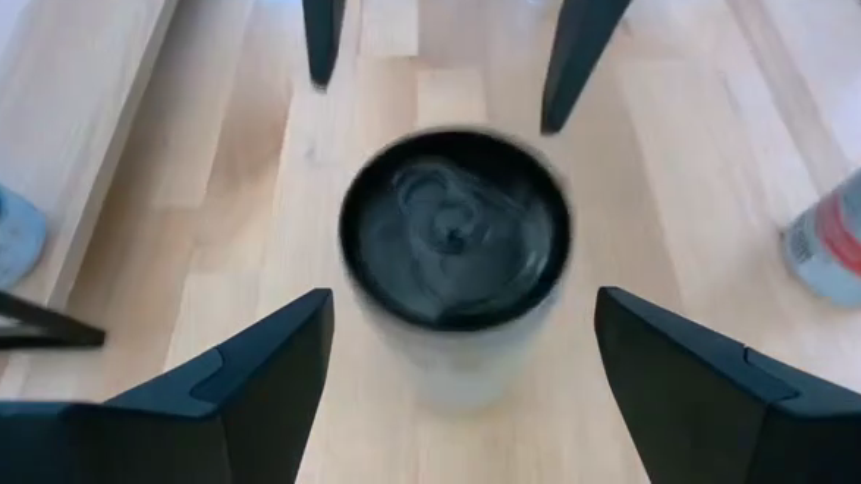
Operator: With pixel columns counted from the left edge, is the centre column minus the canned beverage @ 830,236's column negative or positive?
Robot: negative
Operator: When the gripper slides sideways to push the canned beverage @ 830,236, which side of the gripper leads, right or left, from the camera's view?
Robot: right
